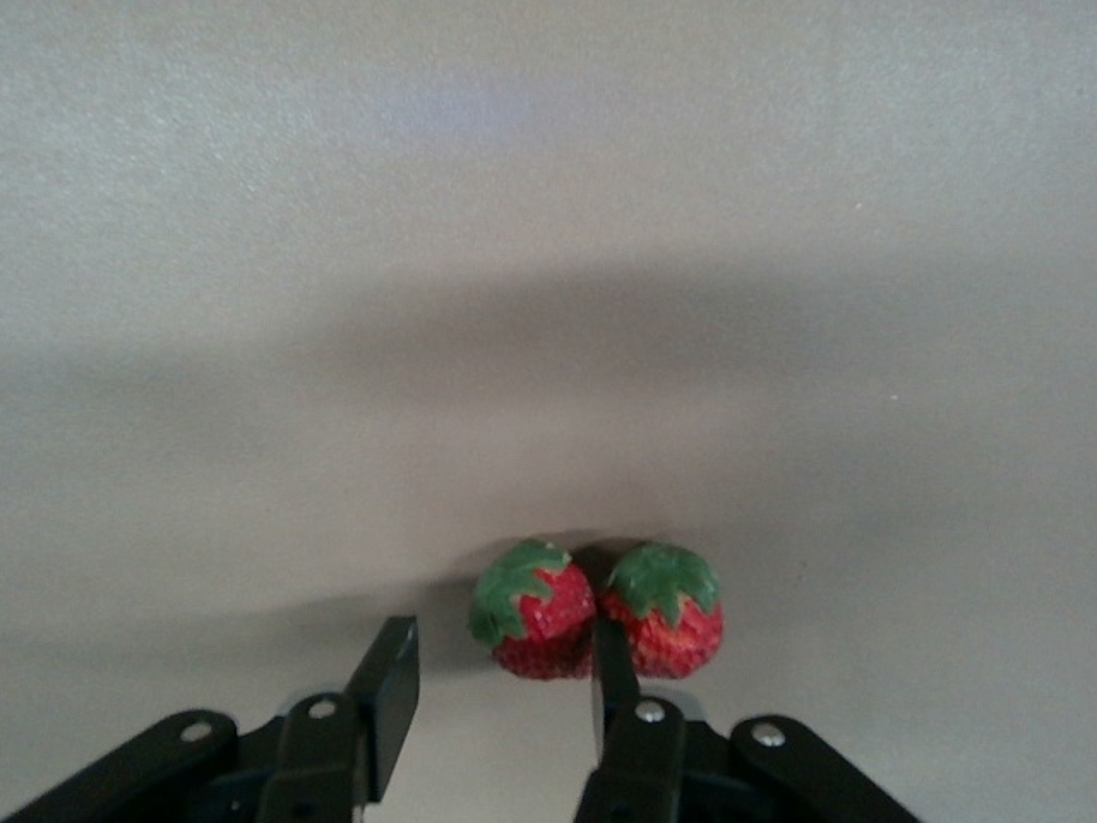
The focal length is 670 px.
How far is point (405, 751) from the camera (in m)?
0.181
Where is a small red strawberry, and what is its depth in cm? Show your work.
Position in the image: (660, 595)
Endpoints: (633, 551), (700, 666)
Apparent size = √((700 − 633)² + (666 − 551)²) = 133 px
Physical size ≈ 3.0 cm
Distance from the camera = focal length × physical size / apparent size = 670 × 3.0 / 133 = 15.1 cm
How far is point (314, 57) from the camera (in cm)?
13.6
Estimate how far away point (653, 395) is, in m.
0.164
